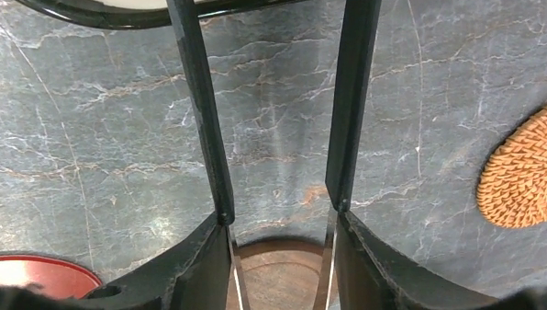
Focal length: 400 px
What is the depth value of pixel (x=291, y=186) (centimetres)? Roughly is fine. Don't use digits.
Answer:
nineteen centimetres
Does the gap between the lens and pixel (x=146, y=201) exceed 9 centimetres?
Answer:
yes
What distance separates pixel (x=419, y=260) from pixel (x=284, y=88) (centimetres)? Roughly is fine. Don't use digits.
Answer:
sixteen centimetres
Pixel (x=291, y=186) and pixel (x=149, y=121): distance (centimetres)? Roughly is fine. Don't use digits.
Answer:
seven centimetres
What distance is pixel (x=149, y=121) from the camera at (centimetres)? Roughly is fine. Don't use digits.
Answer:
fifteen centimetres
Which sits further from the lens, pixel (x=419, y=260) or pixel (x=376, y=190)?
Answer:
pixel (x=419, y=260)
